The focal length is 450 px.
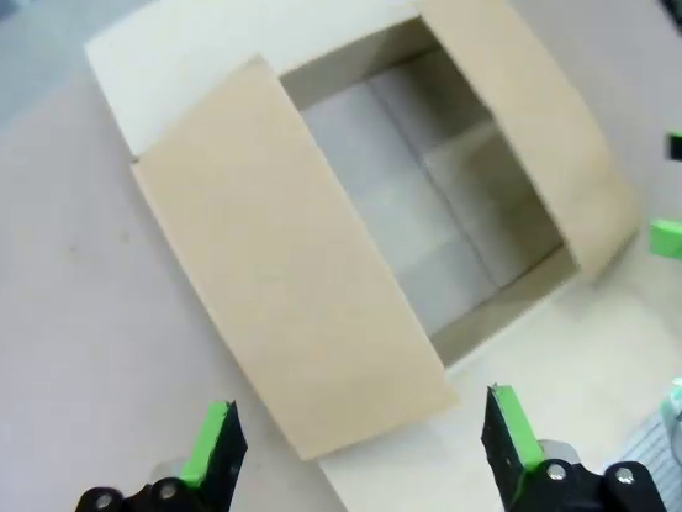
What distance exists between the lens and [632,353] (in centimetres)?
30.4

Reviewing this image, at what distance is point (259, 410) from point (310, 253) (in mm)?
200

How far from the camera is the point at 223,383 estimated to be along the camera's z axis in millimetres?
388

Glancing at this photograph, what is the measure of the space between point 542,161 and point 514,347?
139 mm

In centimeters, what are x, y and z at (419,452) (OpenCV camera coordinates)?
(5.7, 13.9, 29.5)

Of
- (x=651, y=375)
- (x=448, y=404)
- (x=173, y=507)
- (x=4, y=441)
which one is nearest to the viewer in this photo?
(x=173, y=507)

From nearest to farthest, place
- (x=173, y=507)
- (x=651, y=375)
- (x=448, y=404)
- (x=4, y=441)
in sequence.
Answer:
(x=173, y=507) → (x=448, y=404) → (x=651, y=375) → (x=4, y=441)

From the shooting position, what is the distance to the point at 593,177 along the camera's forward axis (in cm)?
31.9

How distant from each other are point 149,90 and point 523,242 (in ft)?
1.224

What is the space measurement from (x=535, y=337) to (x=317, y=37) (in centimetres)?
28.7

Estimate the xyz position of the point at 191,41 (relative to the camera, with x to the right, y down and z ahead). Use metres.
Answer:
(-0.118, -0.173, 0.317)

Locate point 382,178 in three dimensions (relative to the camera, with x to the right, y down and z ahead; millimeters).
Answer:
(40, -74, 420)

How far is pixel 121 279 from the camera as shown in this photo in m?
0.382

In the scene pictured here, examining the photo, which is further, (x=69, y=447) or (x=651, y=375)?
(x=69, y=447)

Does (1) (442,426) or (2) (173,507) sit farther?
(1) (442,426)

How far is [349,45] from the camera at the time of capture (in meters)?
0.328

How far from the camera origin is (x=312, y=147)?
0.825 ft

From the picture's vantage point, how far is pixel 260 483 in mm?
385

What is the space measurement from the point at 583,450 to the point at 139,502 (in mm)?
314

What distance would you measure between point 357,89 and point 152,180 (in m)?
0.229

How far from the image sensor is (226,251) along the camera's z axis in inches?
11.00

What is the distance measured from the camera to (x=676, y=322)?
307 millimetres

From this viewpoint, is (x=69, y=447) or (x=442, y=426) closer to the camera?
(x=442, y=426)
